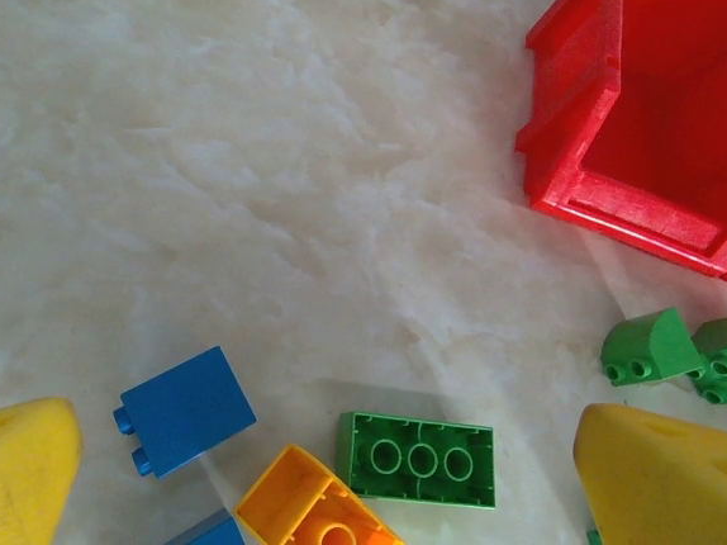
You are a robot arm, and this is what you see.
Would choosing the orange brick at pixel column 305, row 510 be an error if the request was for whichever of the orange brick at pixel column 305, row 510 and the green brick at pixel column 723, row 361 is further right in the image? Yes.
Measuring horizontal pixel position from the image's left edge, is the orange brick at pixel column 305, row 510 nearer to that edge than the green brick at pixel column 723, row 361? Yes.
